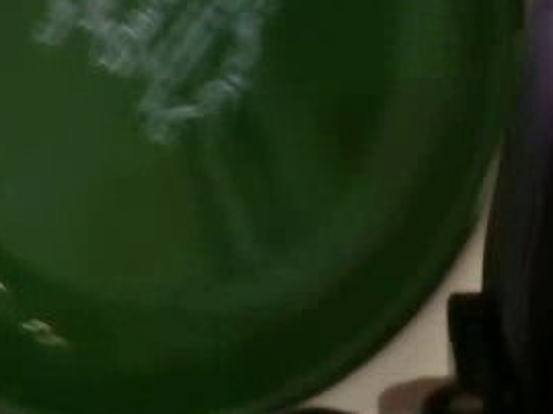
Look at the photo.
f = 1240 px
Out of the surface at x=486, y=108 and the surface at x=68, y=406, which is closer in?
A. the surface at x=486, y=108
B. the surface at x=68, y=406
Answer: A
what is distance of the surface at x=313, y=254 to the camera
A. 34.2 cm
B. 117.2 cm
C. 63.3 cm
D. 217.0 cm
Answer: A
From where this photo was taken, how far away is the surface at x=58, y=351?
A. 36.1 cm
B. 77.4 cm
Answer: A
